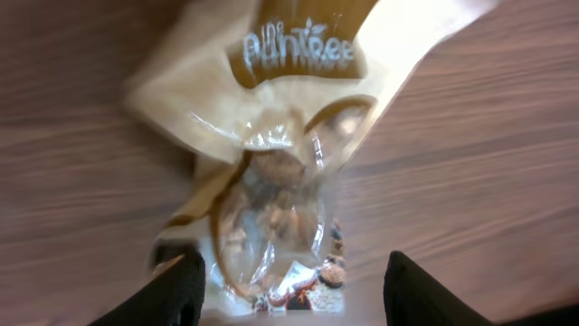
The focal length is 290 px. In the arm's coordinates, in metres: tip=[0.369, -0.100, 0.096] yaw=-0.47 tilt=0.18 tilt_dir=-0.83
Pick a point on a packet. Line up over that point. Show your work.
Packet: pixel (268, 84)
Going straight down, the gripper lands at: (272, 190)
Offset right in the picture ~ 0.000 m
Offset up in the picture ~ 0.044 m
Picture right, in the arm's axes = (cos(yaw), sin(yaw)) = (cos(-0.47), sin(-0.47)) = (0.892, -0.453)
Picture up, in the arm's axes = (-sin(yaw), cos(yaw)) = (0.453, 0.892)
Move = offset right * picture right + offset up * picture up = 0.000 * (0.892, -0.453) + 0.044 * (0.453, 0.892) = (0.020, 0.039) m
Target = tip + move = (0.369, -0.100) + (0.020, 0.039) = (0.389, -0.061) m
Distance to move = sqrt(0.020**2 + 0.039**2) = 0.044 m
Already lined up (within 0.02 m)? 0.044 >= 0.02, so no
